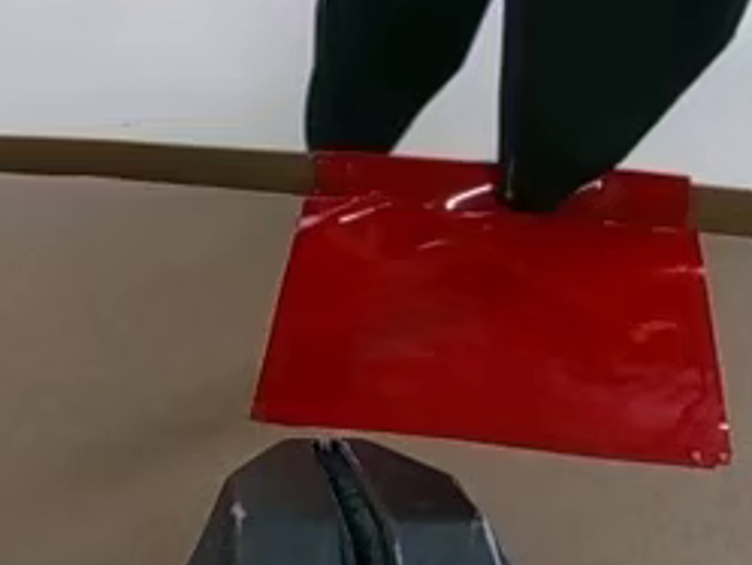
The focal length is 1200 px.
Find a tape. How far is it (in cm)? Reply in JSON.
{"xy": [499, 321], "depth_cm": 12.7}
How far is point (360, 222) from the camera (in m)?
0.139
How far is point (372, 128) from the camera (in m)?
0.195
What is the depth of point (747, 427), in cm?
11.4
